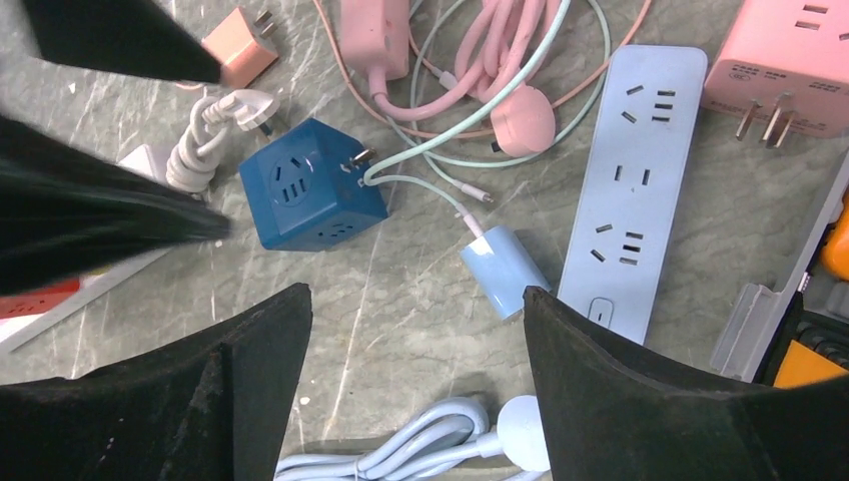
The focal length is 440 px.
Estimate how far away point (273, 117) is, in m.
0.33
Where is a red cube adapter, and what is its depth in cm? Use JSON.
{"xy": [776, 84], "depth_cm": 17.6}
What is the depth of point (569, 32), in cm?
25.3
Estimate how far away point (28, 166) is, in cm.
11.4
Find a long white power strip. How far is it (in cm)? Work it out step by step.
Position in the image: (656, 74)
Edges: (585, 177), (676, 198)
Apparent span = √((676 − 585)² + (198 − 177)²) = 93 px
Physical span ≈ 4.3 cm
Depth = focal length × physical span / apparent span = 440 × 4.3 / 93 = 20.3 cm
